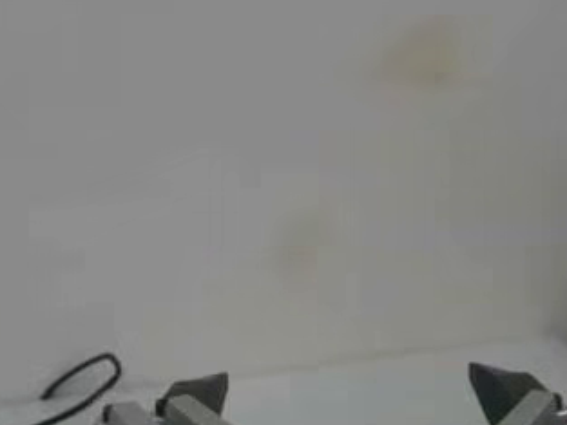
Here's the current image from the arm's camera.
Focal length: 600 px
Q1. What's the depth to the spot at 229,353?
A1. ~681 mm

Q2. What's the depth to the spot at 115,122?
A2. ~654 mm

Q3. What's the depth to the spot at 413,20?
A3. ~611 mm

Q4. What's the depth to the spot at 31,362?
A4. ~702 mm

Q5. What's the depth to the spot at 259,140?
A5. ~641 mm

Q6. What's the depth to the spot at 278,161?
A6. ~644 mm

